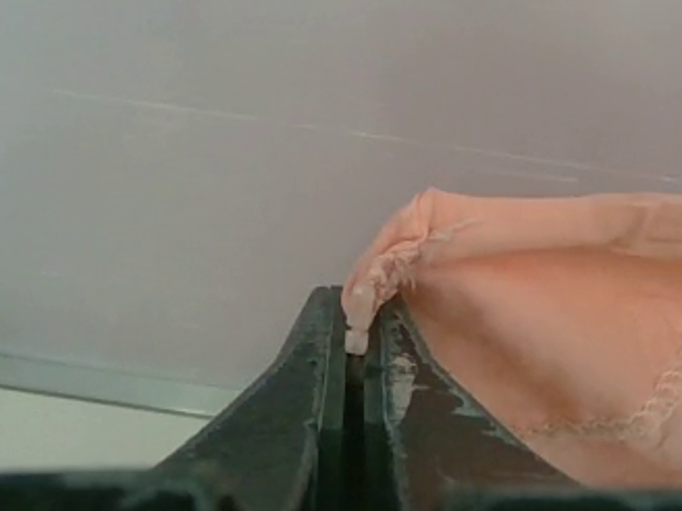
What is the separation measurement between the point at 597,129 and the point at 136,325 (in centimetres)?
31.2

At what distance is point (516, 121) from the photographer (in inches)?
16.30

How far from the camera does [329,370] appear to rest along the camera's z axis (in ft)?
0.35

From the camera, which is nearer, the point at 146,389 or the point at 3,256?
the point at 3,256

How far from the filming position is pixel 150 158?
18.14 inches

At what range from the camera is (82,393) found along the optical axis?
0.60m

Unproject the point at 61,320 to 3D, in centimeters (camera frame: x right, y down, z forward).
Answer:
(-17.7, 4.1, 58.0)

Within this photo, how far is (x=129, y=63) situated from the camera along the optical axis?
413mm

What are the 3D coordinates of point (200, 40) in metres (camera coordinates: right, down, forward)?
(-0.062, -0.096, 0.399)

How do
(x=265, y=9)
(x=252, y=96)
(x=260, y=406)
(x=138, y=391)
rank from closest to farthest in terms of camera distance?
(x=260, y=406), (x=265, y=9), (x=252, y=96), (x=138, y=391)

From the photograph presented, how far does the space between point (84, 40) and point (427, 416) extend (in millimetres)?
356

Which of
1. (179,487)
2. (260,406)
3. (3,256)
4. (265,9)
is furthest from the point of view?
(3,256)

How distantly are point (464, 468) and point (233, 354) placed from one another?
0.51 m

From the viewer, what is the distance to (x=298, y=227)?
487 mm

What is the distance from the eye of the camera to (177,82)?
0.42 metres

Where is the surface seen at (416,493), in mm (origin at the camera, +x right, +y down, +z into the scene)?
(6, 18, 71)

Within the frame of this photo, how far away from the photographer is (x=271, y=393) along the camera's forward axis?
10.0cm

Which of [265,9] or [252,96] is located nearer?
[265,9]

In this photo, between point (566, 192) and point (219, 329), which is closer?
point (566, 192)

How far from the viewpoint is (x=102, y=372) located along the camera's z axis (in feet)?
2.00

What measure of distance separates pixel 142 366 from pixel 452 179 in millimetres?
270

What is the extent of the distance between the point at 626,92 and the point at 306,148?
0.15 meters

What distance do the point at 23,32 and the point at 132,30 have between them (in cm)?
5.1
